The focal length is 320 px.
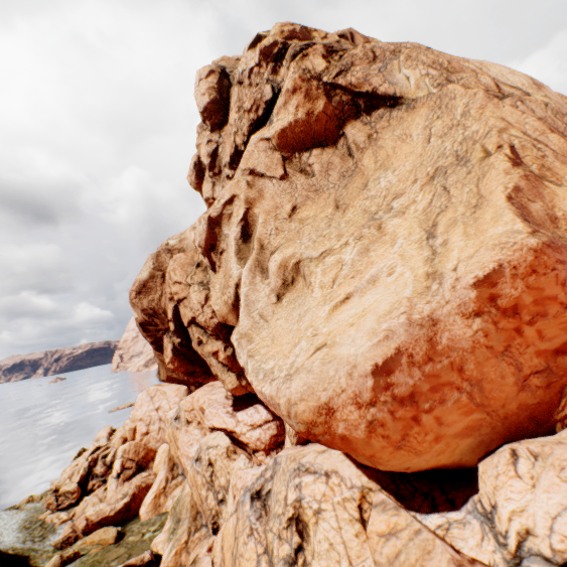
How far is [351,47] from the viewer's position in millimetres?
18635

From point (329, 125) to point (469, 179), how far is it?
786cm

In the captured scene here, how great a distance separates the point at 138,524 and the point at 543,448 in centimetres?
3536

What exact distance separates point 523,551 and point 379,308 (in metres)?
5.54

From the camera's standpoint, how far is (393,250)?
372 inches

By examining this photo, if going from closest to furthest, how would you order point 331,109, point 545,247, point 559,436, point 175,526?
point 545,247, point 559,436, point 331,109, point 175,526

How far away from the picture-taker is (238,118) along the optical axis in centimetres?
1735

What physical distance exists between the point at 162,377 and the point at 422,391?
33.7 metres

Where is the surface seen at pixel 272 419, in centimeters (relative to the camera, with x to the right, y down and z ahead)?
(-68, 802, 1917)

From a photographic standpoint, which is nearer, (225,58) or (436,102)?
(436,102)

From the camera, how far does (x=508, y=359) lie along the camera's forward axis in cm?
801

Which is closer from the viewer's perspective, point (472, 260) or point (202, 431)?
point (472, 260)

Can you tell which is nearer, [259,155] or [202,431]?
[259,155]

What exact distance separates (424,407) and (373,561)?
4237 mm

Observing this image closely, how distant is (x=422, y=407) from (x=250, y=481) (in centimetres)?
868

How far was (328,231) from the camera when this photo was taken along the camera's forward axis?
1139 cm

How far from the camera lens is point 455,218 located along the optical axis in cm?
885

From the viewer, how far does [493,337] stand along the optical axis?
7.83 meters

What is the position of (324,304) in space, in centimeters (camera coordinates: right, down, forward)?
(116, 59, 916)

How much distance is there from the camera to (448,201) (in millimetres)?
9676

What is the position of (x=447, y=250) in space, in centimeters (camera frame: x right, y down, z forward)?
(416, -85, 825)

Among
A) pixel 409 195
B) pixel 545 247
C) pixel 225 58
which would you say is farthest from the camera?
pixel 225 58

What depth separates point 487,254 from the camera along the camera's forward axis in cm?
748
